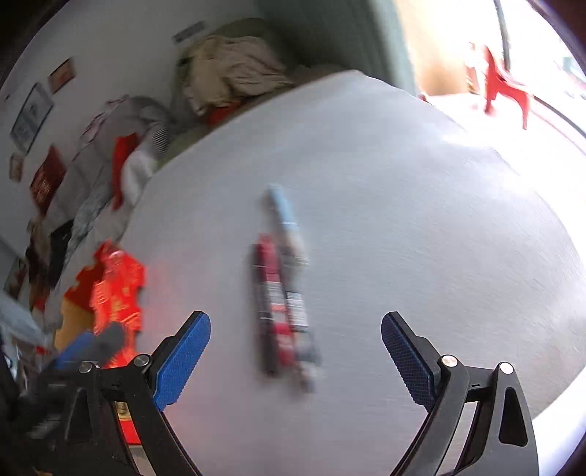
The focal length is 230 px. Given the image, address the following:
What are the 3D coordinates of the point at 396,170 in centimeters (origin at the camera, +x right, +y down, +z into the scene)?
(11.8, -9.3, 23.0)

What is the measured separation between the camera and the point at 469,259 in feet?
0.490

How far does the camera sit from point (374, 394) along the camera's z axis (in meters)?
0.131

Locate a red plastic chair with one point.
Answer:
(505, 84)

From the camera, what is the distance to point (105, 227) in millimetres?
968

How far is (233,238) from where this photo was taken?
274 millimetres

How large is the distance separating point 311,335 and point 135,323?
0.252m

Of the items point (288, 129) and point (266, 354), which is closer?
point (266, 354)

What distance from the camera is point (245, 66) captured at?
84.4 cm

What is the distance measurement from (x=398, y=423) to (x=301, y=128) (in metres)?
0.432

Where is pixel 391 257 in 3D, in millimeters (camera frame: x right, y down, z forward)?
(84, 6, 182)

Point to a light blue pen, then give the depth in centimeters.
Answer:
(287,219), 24.4 centimeters

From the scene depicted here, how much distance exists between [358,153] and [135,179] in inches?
40.83

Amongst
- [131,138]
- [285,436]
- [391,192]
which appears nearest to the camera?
[285,436]

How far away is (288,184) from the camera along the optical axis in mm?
288

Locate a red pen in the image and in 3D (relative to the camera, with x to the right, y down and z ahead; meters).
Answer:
(270, 293), at (-0.022, 0.039, 0.207)

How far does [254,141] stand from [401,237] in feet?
1.140

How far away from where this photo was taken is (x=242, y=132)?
46.4 centimetres

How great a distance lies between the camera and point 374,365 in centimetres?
14.3

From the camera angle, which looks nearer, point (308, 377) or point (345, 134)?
point (308, 377)
